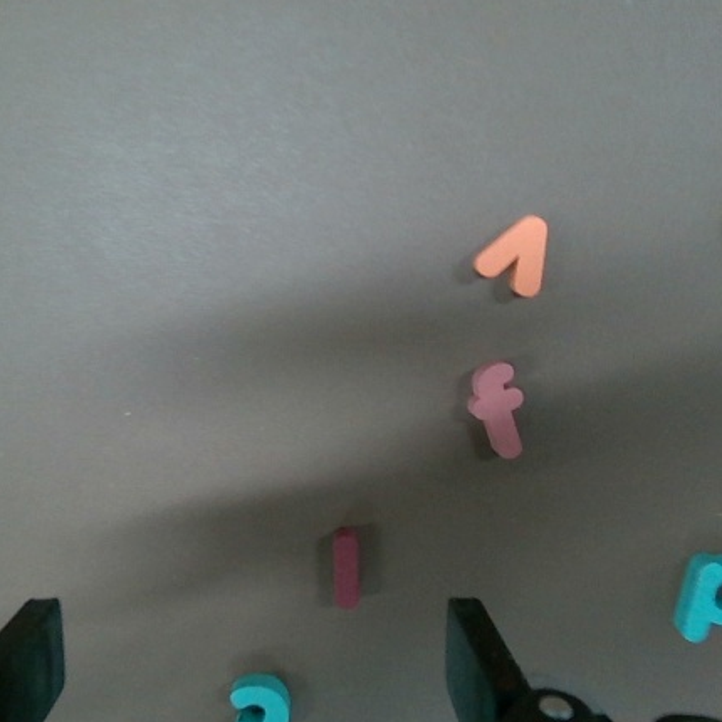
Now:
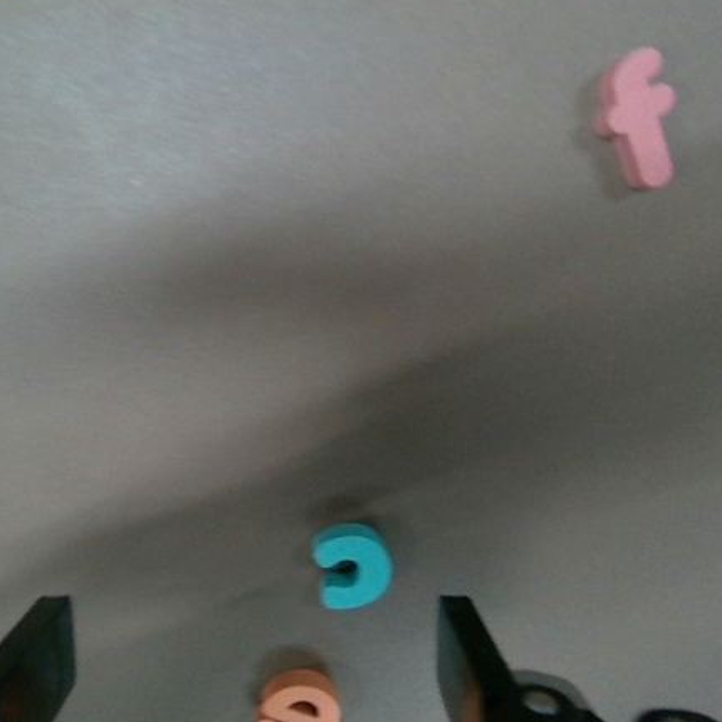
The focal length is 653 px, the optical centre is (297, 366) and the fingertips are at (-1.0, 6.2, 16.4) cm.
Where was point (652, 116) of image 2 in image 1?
[506, 410]
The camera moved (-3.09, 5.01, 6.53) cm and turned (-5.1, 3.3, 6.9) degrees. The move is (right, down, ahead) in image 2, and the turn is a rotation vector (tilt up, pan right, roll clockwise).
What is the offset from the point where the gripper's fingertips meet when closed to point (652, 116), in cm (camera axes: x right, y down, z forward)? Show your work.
In image 1: (506, 410)
Lens distortion: small
Without the rotation = (506, 410) rotated by (5.1, -3.3, -6.9) degrees = (465, 329)
Disparity in y = 329 - 116 = 213 px
Pixels from centre = 329 - 366 = -37 px
Depth = (focal length * move down - pixels from centre * move ahead) / disparity = (653 * 5.01 - (-37) * 6.53) / 213 = (3271.53 - (-241.61)) / 213 = 3513.14 / 213 = 16.5 cm
Right of the camera ~ 9.1 cm
Down from the camera ~ -6.4 cm
Offset = (right, down, depth) - fingertips = (9.1, -6.4, 16.5) - (-1.0, 6.2, 16.4) = (10.1, -12.6, 0.1) cm
Would the fingertips close on that exact spot? no
